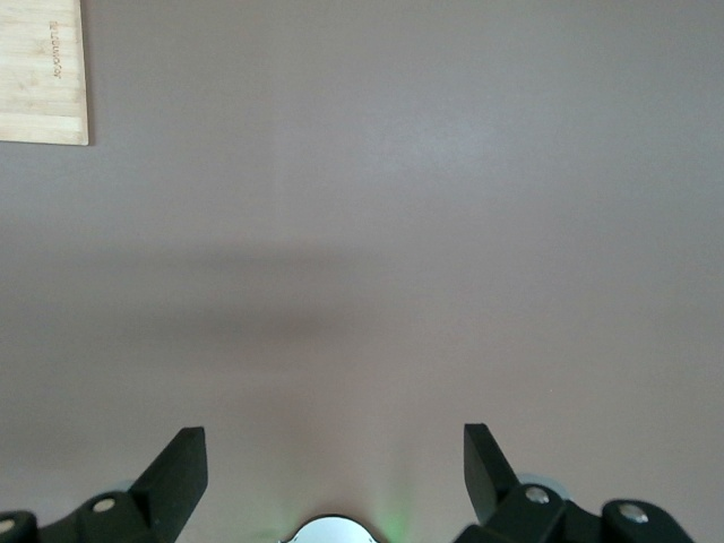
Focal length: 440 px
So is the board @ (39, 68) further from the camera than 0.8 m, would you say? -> no
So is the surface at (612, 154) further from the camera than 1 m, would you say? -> no
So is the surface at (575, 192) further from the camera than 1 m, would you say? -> no
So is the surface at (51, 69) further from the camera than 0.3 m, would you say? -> yes
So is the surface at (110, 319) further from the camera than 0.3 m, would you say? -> yes
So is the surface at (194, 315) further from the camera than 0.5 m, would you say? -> yes
